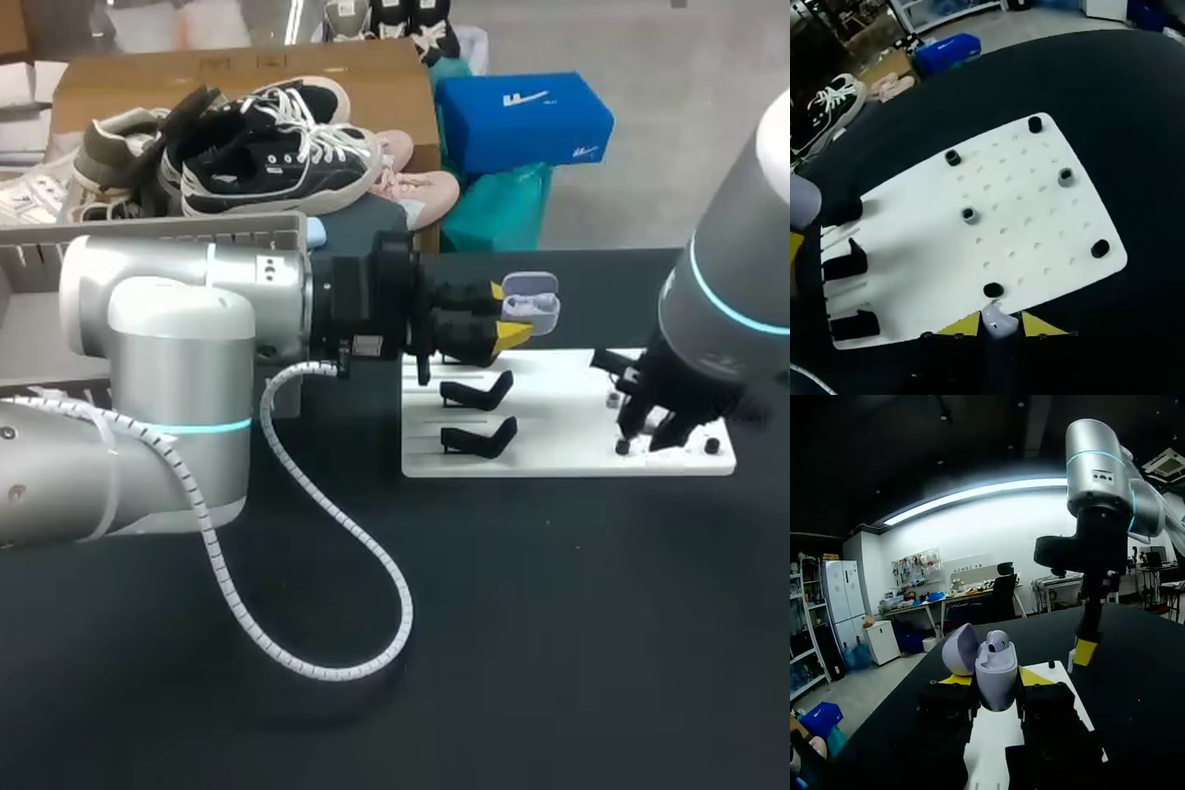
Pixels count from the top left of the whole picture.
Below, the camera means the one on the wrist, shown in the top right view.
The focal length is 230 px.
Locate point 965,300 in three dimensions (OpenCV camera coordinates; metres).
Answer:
(-0.017, 0.076, 0.154)

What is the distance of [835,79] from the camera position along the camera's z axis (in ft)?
1.833

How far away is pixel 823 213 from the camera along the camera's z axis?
19.9 centimetres

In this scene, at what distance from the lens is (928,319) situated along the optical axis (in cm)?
15.4

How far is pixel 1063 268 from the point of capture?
145mm

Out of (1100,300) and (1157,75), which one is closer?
(1100,300)

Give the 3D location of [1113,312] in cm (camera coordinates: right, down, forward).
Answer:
(9.1, 8.1, 12.8)

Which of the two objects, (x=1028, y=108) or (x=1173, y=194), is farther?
(x=1028, y=108)

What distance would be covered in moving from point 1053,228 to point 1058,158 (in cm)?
6.2

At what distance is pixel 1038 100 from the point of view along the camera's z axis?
0.740 ft

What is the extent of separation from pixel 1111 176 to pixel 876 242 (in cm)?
22.2

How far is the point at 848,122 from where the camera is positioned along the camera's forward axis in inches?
21.90

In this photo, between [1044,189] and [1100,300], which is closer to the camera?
[1100,300]

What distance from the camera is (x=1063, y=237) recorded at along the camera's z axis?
0.154m

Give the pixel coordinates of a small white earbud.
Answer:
[995, 323]

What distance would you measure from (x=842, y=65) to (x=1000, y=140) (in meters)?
4.102

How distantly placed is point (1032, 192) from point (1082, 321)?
0.106 metres

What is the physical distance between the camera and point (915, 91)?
30.1 centimetres
